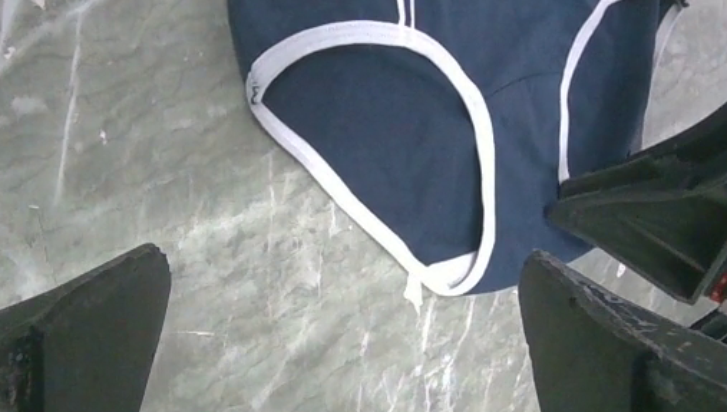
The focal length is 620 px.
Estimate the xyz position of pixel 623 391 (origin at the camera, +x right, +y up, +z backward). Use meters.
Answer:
(0.037, -0.027, -0.090)

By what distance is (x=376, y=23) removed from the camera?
0.248 metres

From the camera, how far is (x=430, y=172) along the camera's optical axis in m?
0.278

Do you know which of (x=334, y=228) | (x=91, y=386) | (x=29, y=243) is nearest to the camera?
(x=91, y=386)

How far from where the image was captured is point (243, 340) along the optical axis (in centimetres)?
23.8

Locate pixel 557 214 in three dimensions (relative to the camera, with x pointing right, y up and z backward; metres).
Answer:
(0.100, -0.004, -0.319)

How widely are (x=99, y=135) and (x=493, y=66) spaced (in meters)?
0.180

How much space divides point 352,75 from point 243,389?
129 millimetres

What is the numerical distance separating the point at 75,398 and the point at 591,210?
26.0 centimetres

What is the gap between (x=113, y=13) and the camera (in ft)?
0.634

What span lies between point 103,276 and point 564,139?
0.269 metres

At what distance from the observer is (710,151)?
0.279 meters

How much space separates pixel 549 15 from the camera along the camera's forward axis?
312 millimetres

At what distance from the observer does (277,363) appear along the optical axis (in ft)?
0.818

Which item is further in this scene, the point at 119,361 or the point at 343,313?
the point at 343,313

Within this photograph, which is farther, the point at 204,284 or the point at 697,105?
the point at 697,105

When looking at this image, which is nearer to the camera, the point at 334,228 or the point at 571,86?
the point at 334,228

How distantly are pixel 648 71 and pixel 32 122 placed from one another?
33.2 centimetres

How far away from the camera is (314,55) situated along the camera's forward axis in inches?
9.18

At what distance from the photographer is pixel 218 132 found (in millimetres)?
220

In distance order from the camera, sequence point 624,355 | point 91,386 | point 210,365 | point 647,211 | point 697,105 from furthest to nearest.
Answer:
1. point 697,105
2. point 647,211
3. point 210,365
4. point 91,386
5. point 624,355

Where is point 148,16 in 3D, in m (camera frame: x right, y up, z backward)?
(-0.070, 0.062, -0.200)
